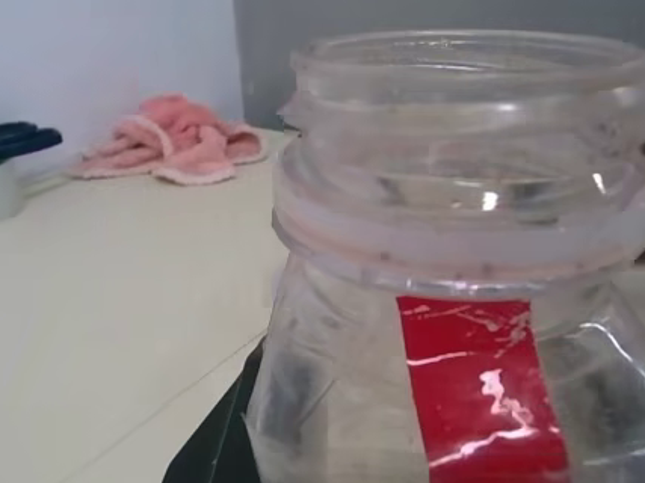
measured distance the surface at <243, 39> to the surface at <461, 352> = 86.3 cm
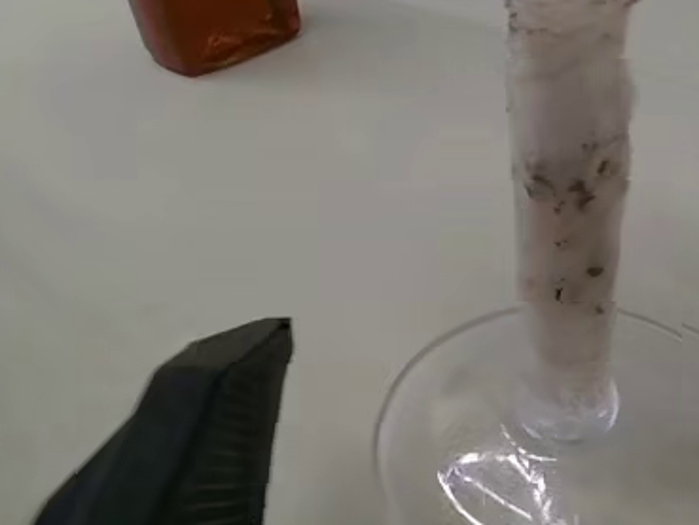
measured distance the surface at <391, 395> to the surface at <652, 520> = 5.2 cm
